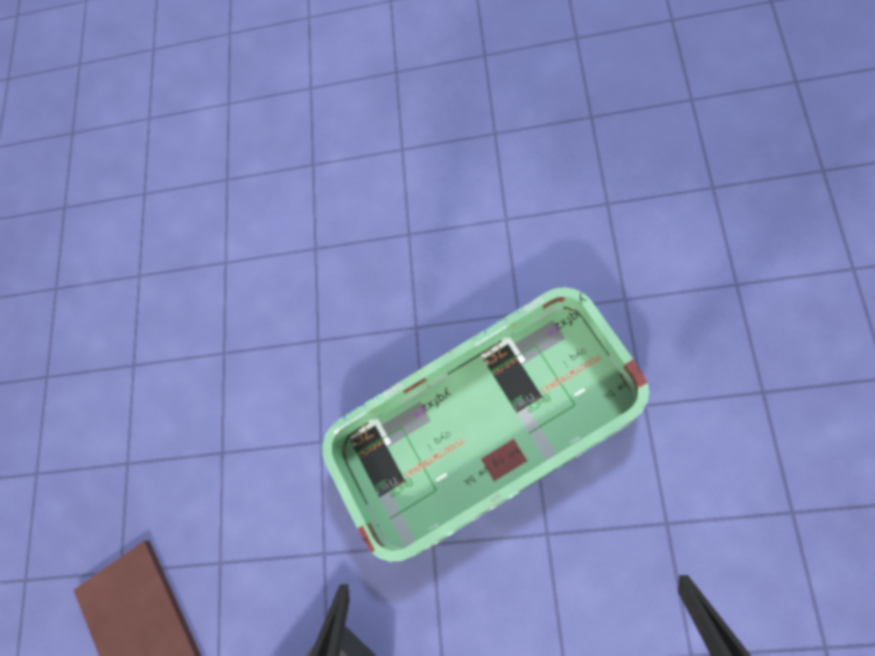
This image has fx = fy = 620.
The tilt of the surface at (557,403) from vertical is 90°.
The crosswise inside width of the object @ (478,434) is 5 cm.
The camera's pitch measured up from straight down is 19°.
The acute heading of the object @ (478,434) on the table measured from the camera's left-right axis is 30°.
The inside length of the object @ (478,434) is 11 cm.
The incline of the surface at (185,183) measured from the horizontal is 0°.
